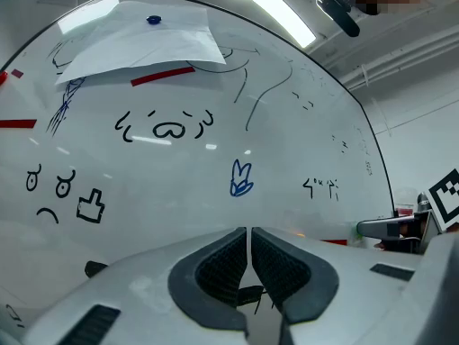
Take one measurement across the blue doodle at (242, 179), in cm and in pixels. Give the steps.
True size ≈ 3.2 cm
Edge pixels: (240, 195), (244, 164)
Apparent size = sqrt((244 - 240)^2 + (195 - 164)^2) = 31 px
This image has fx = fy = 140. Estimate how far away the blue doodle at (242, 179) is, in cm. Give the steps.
Depth = focal length * true size / apparent size = 140 * 3.2 / 31 = 14.5 cm
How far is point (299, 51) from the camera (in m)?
0.39
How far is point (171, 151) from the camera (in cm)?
11.2
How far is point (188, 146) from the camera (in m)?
0.12
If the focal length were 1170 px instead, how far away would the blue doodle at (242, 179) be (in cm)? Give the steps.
Depth = focal length * true size / apparent size = 1170 * 3.2 / 31 = 120.8 cm
